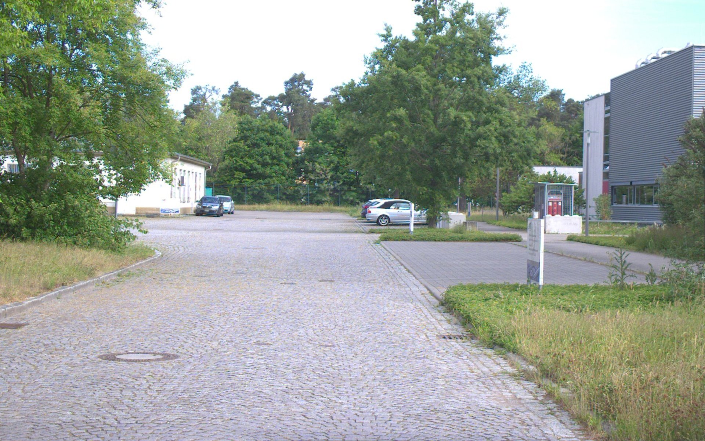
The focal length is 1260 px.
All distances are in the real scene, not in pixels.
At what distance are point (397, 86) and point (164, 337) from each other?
4257 cm

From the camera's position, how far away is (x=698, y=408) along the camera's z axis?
7.79 meters

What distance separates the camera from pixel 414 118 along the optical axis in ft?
177

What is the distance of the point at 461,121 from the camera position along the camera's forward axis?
53636 millimetres

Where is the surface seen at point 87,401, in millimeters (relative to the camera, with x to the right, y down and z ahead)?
(-2024, 1423, 9709)

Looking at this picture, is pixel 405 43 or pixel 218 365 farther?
pixel 405 43

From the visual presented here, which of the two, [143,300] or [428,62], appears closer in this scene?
[143,300]

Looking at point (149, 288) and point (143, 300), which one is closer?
point (143, 300)

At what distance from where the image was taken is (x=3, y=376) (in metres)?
11.0

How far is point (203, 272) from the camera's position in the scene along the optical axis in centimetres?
2644

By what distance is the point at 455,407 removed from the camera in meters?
9.68

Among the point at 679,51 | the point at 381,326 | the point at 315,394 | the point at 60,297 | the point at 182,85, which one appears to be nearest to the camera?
the point at 315,394

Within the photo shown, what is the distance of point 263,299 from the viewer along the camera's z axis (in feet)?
65.6

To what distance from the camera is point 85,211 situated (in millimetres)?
27631

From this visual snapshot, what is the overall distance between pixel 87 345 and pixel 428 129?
42.1 m

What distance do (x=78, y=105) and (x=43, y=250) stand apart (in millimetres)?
5085

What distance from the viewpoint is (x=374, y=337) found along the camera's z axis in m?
15.0

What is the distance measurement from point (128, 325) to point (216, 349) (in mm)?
2761

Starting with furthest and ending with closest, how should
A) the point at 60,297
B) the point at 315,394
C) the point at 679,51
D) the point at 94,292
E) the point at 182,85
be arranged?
1. the point at 679,51
2. the point at 182,85
3. the point at 94,292
4. the point at 60,297
5. the point at 315,394

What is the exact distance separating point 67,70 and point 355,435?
1974 centimetres

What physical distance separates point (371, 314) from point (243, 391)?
7.69m

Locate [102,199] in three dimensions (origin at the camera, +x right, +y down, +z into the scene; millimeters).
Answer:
(-5494, -363, 27898)

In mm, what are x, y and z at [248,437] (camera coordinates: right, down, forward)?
(-655, 1421, 8131)
